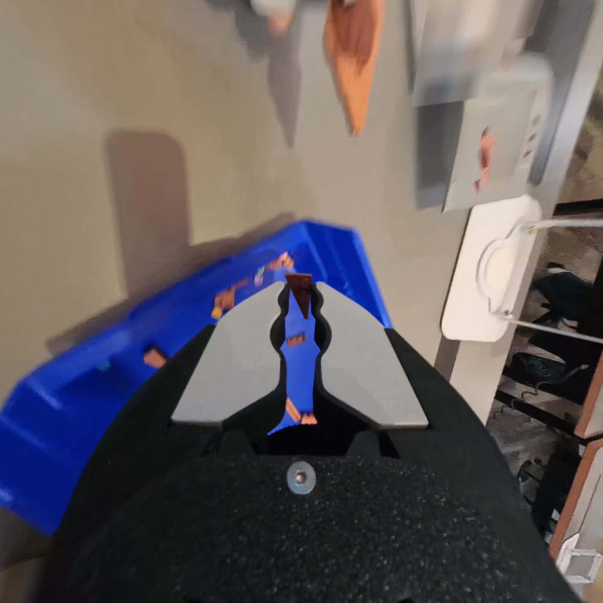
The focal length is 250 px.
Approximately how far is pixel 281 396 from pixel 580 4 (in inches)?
25.11

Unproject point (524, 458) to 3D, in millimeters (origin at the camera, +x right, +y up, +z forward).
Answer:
(2298, -1619, 2606)

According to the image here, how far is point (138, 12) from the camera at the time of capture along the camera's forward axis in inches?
6.70

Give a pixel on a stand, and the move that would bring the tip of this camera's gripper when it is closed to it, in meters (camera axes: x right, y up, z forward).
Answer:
[489, 270], offset (0.274, 0.036, 0.223)

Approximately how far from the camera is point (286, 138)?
22.6 centimetres

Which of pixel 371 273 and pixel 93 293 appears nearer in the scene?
pixel 371 273

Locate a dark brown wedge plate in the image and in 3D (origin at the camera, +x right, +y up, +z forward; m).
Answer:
[300, 292], at (-0.001, 0.005, 0.147)

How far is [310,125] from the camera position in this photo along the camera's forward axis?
0.232 meters

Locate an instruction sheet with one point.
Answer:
[483, 156]

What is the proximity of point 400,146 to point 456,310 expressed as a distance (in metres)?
0.234

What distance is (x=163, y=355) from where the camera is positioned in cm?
22.0

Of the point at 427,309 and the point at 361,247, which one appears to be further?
the point at 427,309

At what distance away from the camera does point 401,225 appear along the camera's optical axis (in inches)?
11.75

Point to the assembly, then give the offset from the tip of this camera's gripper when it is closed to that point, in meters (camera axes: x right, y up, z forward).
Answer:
(354, 55), offset (0.028, 0.119, -0.013)

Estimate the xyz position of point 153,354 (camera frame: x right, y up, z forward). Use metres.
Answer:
(-0.123, -0.044, 0.209)

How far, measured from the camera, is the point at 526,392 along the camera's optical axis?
221.1cm

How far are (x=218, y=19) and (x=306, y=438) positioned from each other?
0.382m

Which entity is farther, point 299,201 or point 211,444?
point 299,201

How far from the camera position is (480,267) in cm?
36.1

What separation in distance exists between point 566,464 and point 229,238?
1.777 m

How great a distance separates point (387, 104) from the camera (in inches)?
10.21

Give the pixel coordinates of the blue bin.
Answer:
(163, 326)
